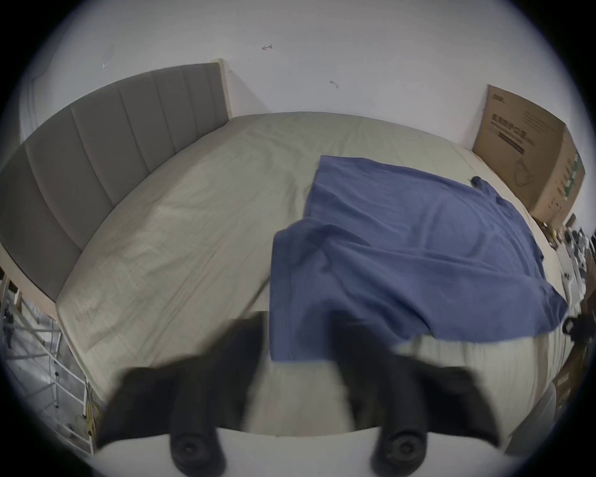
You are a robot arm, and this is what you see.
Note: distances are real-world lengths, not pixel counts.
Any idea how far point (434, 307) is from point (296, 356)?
About 157 millimeters.

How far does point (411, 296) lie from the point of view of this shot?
The depth is 160 millimeters.

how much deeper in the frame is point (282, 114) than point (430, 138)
About 154 millimeters further away.

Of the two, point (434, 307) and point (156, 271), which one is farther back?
Point (156, 271), I'd say.

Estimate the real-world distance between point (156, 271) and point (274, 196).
Around 212 millimeters, point to point.

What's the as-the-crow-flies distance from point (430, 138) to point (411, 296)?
Around 858 millimeters, point to point.

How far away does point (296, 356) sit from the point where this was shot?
It's roughly 133 millimeters from the lens.

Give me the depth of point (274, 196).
Roughly 282 millimeters.

